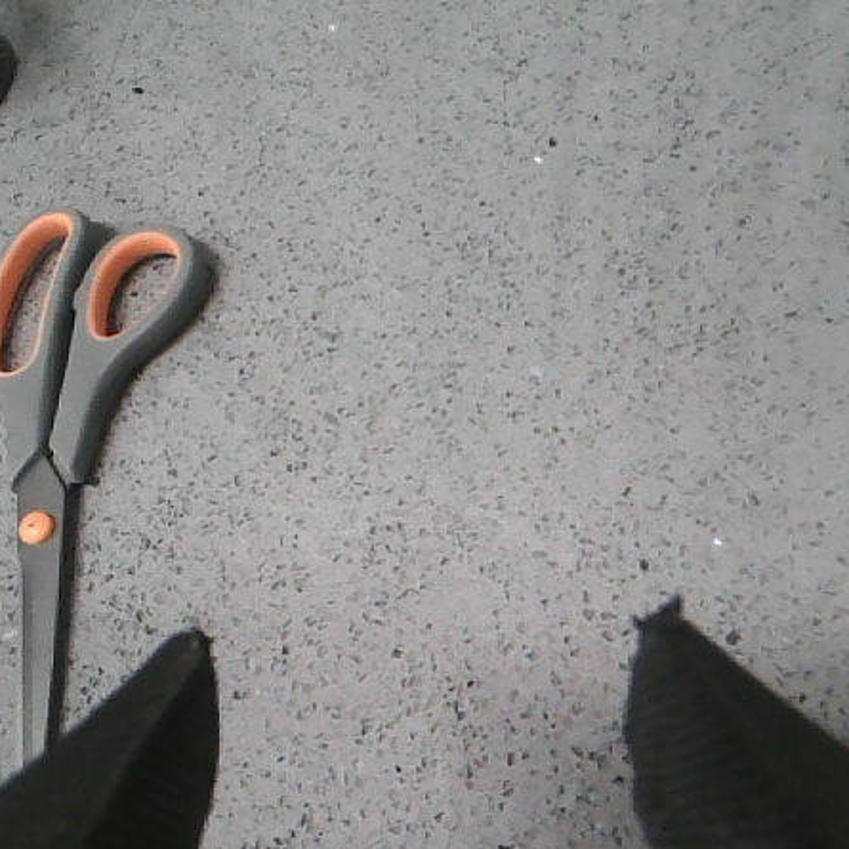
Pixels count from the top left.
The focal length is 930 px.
please estimate depth for the scissors at x=60, y=401
Use a full sentence. Answer: The scissors at x=60, y=401 has a depth from the camera of 29.3 cm.
How far should you strafe to line up with the scissors at x=60, y=401? Use a full sentence. Answer: To line the gripper up with the scissors at x=60, y=401, it needs to move 11.3 cm left.
